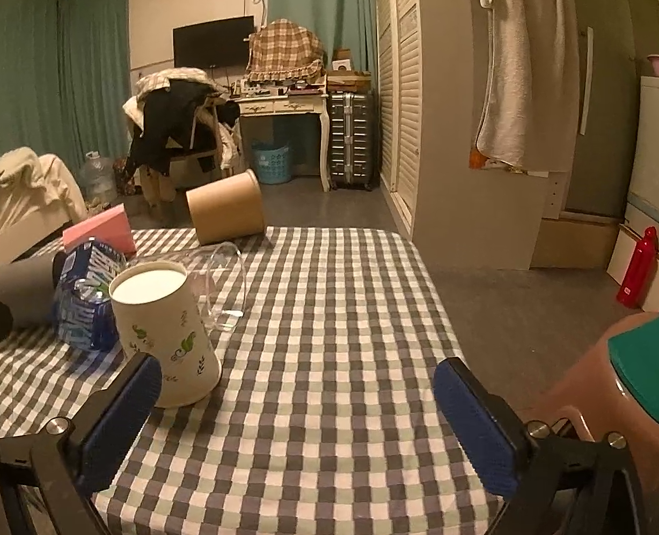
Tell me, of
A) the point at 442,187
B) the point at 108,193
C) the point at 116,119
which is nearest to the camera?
the point at 442,187

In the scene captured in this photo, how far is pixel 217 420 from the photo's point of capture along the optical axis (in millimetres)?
186

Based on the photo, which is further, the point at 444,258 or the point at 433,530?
the point at 444,258

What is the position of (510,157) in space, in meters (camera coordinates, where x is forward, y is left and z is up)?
(1.067, -0.691, 0.406)

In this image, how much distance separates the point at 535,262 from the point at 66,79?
166.67 inches

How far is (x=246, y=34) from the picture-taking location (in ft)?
6.91

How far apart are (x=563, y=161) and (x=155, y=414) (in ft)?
5.02

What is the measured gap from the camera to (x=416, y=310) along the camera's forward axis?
29.3 centimetres

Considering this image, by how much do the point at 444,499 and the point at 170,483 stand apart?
0.492 ft

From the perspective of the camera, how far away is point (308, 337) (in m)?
0.26

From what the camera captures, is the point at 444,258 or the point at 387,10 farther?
the point at 387,10

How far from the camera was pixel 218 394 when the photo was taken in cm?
20.5

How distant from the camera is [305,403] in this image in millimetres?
202

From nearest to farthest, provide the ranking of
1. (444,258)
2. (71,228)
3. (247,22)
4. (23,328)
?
(23,328), (71,228), (444,258), (247,22)

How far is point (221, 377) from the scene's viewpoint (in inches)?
8.67

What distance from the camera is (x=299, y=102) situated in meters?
2.05

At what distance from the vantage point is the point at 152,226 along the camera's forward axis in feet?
5.90

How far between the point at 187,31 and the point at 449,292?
2.76 m

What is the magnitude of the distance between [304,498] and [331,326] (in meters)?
0.15

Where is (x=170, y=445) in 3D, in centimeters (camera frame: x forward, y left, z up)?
(16.3, 9.4, -10.9)

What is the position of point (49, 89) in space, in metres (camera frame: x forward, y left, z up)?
(2.051, 2.752, 1.801)

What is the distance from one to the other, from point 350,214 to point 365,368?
1757 millimetres

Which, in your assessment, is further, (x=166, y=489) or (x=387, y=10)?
(x=387, y=10)
